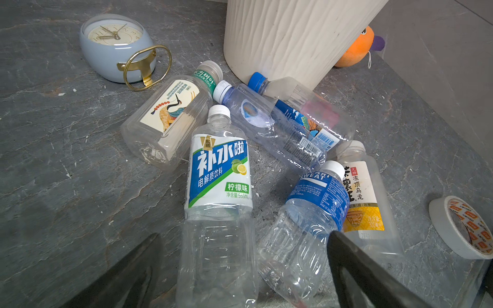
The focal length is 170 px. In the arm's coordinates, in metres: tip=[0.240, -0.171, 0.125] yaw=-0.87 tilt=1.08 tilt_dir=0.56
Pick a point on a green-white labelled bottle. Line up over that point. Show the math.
Green-white labelled bottle: pixel (218, 181)
Going straight down, the gripper lands at: (228, 253)
Error right in the image ≈ -0.012 m
Error up in the image ≈ 0.054 m
Image right, in the arm's axes = (cos(yaw), sin(yaw)) = (cos(-0.87), sin(-0.87)) = (0.645, -0.764)
Image up, in the arm's axes = (-sin(yaw), cos(yaw)) = (0.764, 0.645)
Move = error right · image right + error up · image up = -0.012 · (0.645, -0.764) + 0.054 · (0.764, 0.645) = (0.034, 0.044) m
New position = tip + move = (0.240, -0.171) + (0.034, 0.044) = (0.274, -0.127) m
Distance to move = √(0.034² + 0.044²) = 0.056 m
Lined up before moving (within 0.02 m)? 0.056 ≥ 0.02, so no
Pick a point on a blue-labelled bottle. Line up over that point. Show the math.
Blue-labelled bottle: pixel (314, 205)
Going straight down, the gripper lands at: (228, 253)
Error right in the image ≈ 0.090 m
Error up in the image ≈ 0.042 m
Image right, in the arm's axes = (cos(yaw), sin(yaw)) = (cos(-0.87), sin(-0.87)) = (0.645, -0.764)
Image up, in the arm's axes = (-sin(yaw), cos(yaw)) = (0.764, 0.645)
Move = error right · image right + error up · image up = 0.090 · (0.645, -0.764) + 0.042 · (0.764, 0.645) = (0.090, -0.042) m
New position = tip + move = (0.240, -0.171) + (0.090, -0.042) = (0.330, -0.213) m
Distance to move = √(0.090² + (-0.042)²) = 0.099 m
Lined up before moving (within 0.02 m)? 0.099 ≥ 0.02, so no
